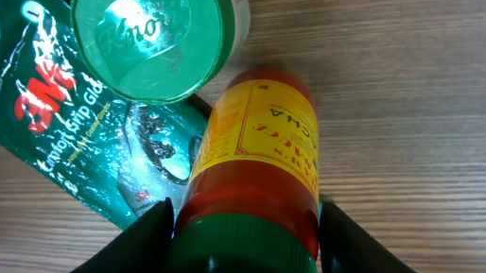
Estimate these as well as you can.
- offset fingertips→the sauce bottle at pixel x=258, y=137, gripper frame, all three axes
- 0.2 inches to the right, 0.7 inches up and 0.7 inches forward
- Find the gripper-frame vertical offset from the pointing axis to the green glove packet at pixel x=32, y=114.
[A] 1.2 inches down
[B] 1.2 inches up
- A
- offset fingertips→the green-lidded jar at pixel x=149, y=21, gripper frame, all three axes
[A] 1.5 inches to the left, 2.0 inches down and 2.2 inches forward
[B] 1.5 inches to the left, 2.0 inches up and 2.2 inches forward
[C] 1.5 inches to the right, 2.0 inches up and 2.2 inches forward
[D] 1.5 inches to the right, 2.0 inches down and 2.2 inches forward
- B
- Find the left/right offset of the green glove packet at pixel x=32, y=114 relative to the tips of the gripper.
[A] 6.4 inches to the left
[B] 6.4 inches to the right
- A
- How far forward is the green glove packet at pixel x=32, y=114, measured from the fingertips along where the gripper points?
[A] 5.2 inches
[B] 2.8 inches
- A
